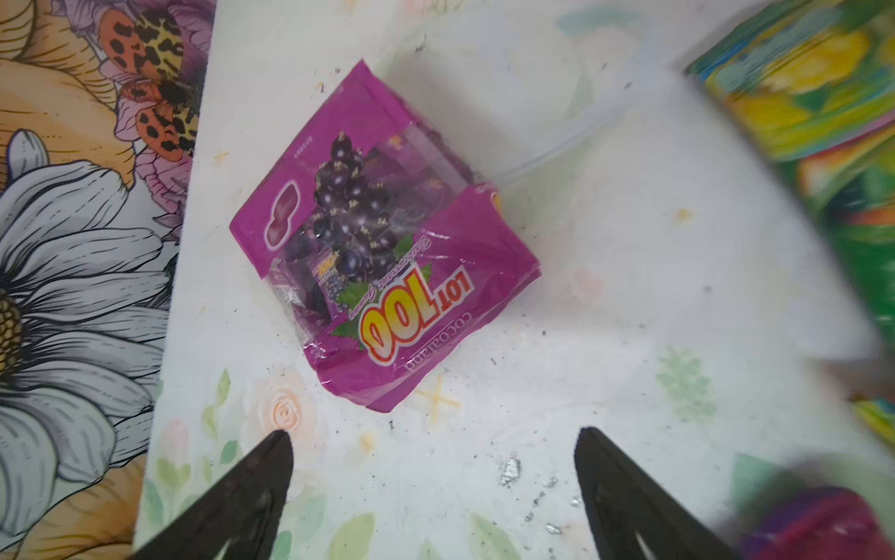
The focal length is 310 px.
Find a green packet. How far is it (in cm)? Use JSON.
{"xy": [800, 73], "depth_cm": 13.9}
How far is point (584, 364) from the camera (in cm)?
18.1
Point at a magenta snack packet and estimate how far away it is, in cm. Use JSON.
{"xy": [389, 257], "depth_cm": 16.1}
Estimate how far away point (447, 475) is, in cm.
20.4
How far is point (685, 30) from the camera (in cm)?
18.0
